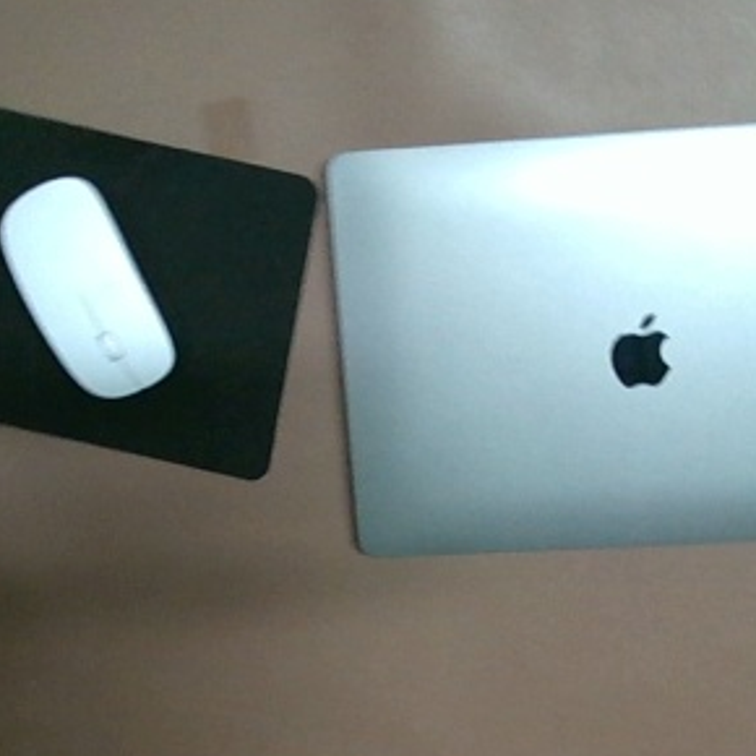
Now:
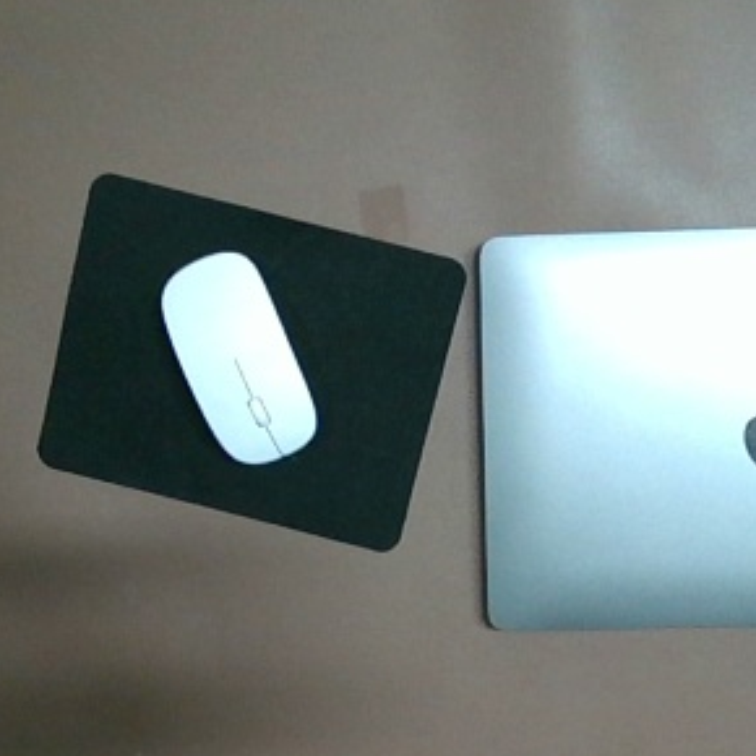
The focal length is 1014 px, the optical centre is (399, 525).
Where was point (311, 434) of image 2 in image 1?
[169, 365]
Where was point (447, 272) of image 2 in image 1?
[296, 191]
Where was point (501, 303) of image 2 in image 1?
[355, 224]
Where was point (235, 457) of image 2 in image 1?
[93, 392]
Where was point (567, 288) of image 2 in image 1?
[423, 205]
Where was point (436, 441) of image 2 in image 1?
[297, 368]
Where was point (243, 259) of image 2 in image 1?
[84, 184]
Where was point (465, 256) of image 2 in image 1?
[315, 173]
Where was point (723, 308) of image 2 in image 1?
[586, 222]
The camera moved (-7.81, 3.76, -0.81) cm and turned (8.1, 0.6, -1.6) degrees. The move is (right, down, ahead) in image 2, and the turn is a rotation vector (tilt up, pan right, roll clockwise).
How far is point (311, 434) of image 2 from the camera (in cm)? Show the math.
Same point in image 1: (169, 365)
Lens distortion: small
Without the rotation = (169, 365) rotated by (-8.1, -0.6, 1.6) degrees = (163, 503)
Disparity in x = 163 − 311 = -148 px
Pixels from centre = 163 − 399 = -236 px
Depth = (focal length × move right − pixels from centre × move ahead) ÷ disparity = (1014 × (-7.81) − (-236) × (-0.81)) ÷ (-148) = (-7919.34 − 191.16) ÷ (-148) = -8110.5 ÷ (-148) = 54.8 cm
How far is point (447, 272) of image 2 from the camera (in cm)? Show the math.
Same point in image 1: (296, 191)
Lens distortion: small
Without the rotation = (296, 191) rotated by (-8.1, -0.6, 1.6) degrees = (296, 341)
Disparity in x = 296 − 447 = -151 px
Pixels from centre = 296 − 399 = -103 px
Depth = (focal length × move right − pixels from centre × move ahead) ÷ disparity = (1014 × (-7.81) − (-103) × (-0.81)) ÷ (-151) = (-7919.34 − 83.43) ÷ (-151) = -8002.77 ÷ (-151) = 53.0 cm
